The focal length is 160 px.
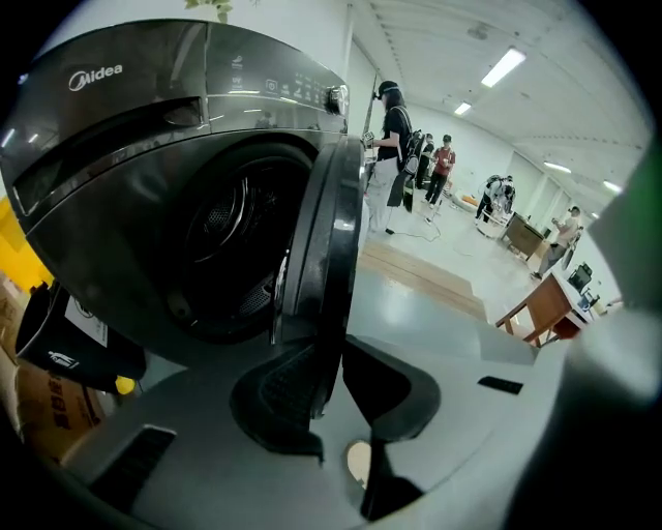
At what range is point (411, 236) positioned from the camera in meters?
1.952

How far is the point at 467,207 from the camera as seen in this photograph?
11.599ft

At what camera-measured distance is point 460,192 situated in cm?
391.2

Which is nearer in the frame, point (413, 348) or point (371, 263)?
point (413, 348)

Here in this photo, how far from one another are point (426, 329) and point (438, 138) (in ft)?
16.978

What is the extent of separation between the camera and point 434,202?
3.072 meters

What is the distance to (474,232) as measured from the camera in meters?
2.502

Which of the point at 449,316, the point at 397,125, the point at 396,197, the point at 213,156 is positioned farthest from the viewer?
the point at 396,197

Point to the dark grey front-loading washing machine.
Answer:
(124, 166)

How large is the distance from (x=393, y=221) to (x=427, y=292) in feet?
4.808

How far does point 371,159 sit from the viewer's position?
141.2 centimetres

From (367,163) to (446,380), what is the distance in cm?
174.7

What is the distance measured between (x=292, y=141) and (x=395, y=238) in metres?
1.862

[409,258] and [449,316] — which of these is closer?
[449,316]

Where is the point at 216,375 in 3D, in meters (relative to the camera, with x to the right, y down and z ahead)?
(-0.286, 0.283, 0.288)

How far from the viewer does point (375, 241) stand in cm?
165.1

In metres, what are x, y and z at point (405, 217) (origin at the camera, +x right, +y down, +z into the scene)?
(1.250, -0.746, 2.387)

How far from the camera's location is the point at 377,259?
1253 mm
